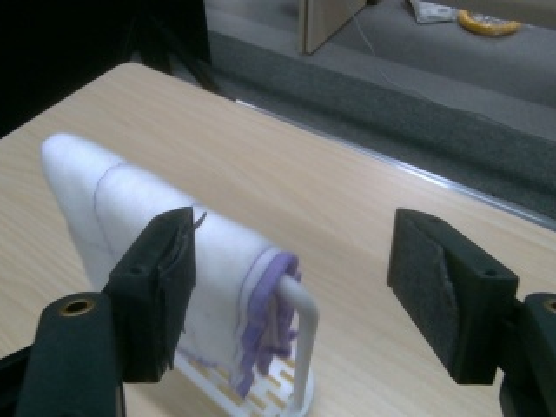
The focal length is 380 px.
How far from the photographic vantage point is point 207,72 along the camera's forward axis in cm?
146.0

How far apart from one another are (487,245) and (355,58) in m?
1.479

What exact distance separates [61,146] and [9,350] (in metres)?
0.242

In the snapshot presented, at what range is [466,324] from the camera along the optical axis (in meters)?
0.073

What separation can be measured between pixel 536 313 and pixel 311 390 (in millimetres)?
232

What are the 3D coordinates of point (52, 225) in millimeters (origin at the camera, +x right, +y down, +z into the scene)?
(-241, 18, 391)

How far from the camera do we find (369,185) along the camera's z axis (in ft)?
1.369

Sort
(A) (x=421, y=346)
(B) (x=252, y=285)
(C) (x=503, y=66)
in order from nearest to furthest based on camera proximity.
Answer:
(B) (x=252, y=285)
(A) (x=421, y=346)
(C) (x=503, y=66)

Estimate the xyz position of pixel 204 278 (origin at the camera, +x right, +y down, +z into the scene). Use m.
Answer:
(-0.028, 0.027, 0.142)

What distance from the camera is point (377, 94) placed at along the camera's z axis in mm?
1516

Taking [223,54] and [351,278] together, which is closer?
[351,278]

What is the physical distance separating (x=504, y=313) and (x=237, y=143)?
415 mm

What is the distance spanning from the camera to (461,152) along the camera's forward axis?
1.317 m

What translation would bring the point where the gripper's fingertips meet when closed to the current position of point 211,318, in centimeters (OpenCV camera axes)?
(-3.3, 4.3, 5.6)

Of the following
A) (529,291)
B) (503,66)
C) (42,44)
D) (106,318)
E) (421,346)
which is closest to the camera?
(106,318)

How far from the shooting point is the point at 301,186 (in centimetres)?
41.8

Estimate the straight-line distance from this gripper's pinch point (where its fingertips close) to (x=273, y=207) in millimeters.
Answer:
288

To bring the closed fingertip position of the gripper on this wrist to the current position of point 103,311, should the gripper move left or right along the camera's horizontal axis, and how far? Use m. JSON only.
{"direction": "left", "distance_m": 0.032}

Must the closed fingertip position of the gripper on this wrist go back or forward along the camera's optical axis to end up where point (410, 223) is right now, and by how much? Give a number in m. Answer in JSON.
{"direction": "back", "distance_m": 0.020}

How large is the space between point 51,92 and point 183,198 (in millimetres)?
1290

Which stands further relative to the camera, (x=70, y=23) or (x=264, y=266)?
(x=70, y=23)

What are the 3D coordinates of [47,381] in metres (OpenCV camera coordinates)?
(-0.031, 0.023, 0.048)

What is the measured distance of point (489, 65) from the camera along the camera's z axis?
5.327 feet

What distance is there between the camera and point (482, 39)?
174.9 centimetres

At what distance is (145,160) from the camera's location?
0.448m

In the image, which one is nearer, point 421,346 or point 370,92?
point 421,346

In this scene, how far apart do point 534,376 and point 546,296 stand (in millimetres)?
14
